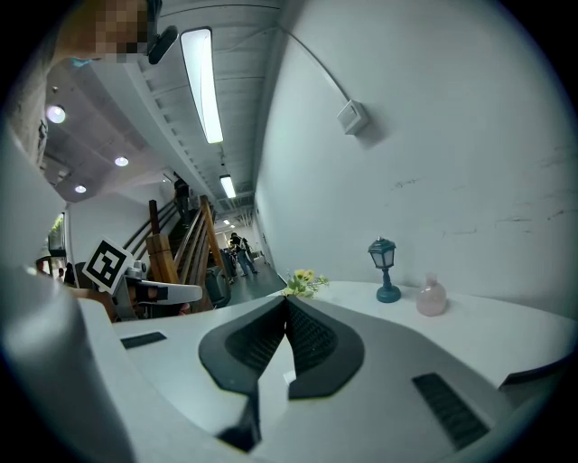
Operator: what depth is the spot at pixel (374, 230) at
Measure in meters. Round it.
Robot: 0.45 meters
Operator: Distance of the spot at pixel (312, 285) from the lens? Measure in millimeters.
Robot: 415 millimeters
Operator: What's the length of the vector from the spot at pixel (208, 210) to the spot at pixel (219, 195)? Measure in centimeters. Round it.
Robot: 96 centimeters
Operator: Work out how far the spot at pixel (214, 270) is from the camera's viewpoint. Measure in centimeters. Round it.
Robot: 220 centimeters
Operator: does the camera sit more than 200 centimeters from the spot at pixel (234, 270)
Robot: yep
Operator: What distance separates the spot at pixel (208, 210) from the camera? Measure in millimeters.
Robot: 2849 millimeters
